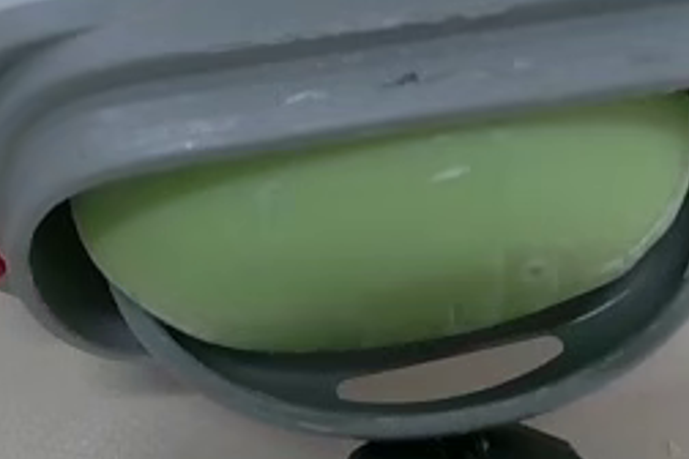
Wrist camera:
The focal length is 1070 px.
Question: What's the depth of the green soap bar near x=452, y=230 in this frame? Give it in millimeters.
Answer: The depth is 73 mm.

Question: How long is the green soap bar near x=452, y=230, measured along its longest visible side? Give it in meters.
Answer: Probably 0.041 m.

